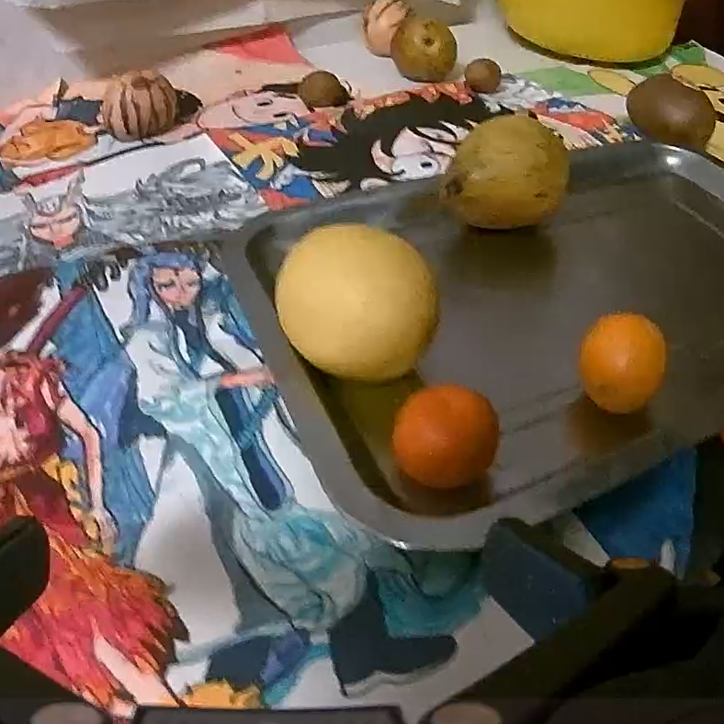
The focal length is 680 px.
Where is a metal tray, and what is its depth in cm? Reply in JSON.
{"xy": [661, 232], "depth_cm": 31.0}
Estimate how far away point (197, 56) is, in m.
0.536
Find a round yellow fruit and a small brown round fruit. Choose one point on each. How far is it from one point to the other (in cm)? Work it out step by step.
Round yellow fruit: pixel (354, 290), depth ≈ 22.2 cm
Small brown round fruit: pixel (318, 87), depth ≈ 45.4 cm
Gap in the image plane ≈ 16.9 cm
Depth gap = 45.4 - 22.2 = 23.2 cm
Distance = sqrt(gap in the image plane^2 + depth gap^2) = sqrt(16.9^2 + 23.2^2) = 28.7 cm
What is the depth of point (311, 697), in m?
0.162
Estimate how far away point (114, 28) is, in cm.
48.5
